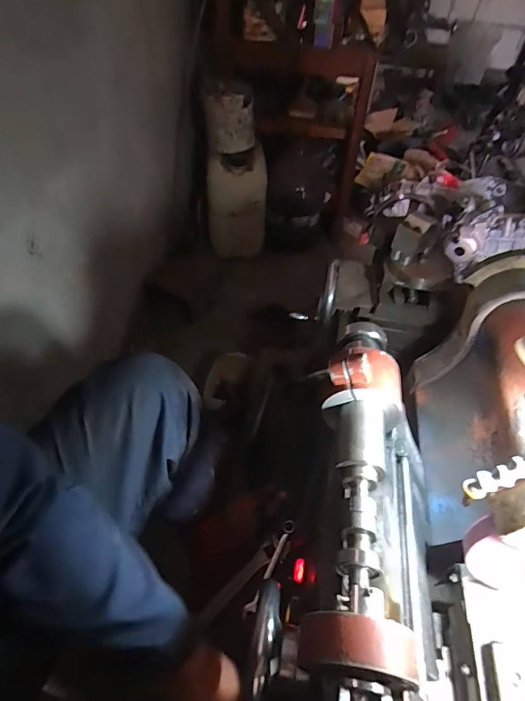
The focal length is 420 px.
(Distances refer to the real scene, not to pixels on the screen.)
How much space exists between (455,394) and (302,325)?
3.726 feet

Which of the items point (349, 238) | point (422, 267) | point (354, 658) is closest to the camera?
point (354, 658)

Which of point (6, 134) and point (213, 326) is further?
point (213, 326)

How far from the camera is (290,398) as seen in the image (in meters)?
1.173

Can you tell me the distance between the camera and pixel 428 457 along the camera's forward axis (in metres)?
0.572

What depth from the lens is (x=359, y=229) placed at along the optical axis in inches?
82.50

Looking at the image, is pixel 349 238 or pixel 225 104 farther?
pixel 349 238

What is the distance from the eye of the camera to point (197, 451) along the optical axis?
62.8 centimetres

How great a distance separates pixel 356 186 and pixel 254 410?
1.363 meters

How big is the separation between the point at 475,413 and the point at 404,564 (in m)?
0.229

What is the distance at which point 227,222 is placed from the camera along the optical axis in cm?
181.4

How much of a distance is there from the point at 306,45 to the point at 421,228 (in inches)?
49.34

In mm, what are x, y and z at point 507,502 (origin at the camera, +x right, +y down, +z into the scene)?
(186, 116, 315)

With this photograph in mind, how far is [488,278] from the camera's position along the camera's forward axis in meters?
0.549

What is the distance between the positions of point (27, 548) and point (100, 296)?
1692 millimetres

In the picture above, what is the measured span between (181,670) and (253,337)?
1.398m

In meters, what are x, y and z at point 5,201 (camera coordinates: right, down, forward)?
(-0.682, -0.395, 1.129)

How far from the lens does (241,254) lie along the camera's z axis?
1879 mm

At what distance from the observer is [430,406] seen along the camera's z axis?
0.607 metres

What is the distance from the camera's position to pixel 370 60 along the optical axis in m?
1.532

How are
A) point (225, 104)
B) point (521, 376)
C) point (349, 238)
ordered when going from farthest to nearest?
1. point (349, 238)
2. point (225, 104)
3. point (521, 376)

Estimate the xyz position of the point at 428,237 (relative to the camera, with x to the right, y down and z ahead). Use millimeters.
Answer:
(262, -178, 672)

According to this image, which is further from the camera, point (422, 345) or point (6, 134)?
point (6, 134)
